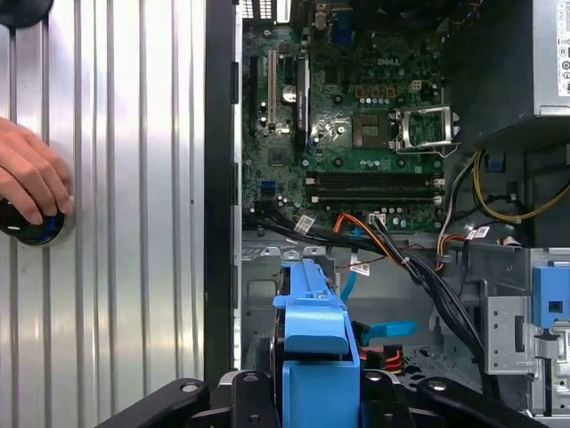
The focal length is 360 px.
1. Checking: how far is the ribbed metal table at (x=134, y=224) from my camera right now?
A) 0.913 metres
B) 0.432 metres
B) 0.432 metres
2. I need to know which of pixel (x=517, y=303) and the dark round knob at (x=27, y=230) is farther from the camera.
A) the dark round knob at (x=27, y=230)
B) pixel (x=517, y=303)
A) the dark round knob at (x=27, y=230)
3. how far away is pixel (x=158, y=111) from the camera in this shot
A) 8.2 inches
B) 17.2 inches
B) 17.2 inches
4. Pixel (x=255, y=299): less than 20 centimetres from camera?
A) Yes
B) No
B) No
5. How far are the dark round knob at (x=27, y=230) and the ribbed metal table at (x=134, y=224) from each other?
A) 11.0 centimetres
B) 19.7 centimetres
A) 11.0 centimetres
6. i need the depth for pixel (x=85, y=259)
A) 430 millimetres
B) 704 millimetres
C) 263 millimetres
A) 430 millimetres
